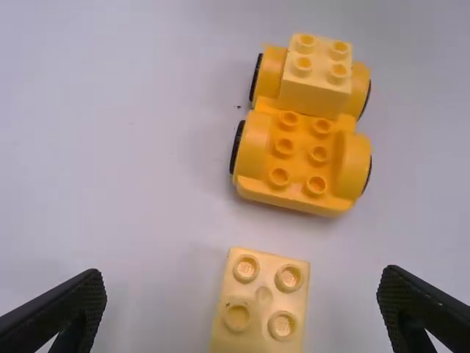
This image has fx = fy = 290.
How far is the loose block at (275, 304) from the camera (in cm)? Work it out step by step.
Physical size ≈ 3.2 cm
Endpoints: (218, 299), (306, 307)
Size in pixels = √((306 − 218)² + (307 − 299)²) = 88 px
Distance = focal length × physical size ÷ size in pixels = 290 × 3.2 ÷ 88 = 10.5 cm
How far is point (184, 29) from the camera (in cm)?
19.6
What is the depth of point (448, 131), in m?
0.174
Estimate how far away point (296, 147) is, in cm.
13.1
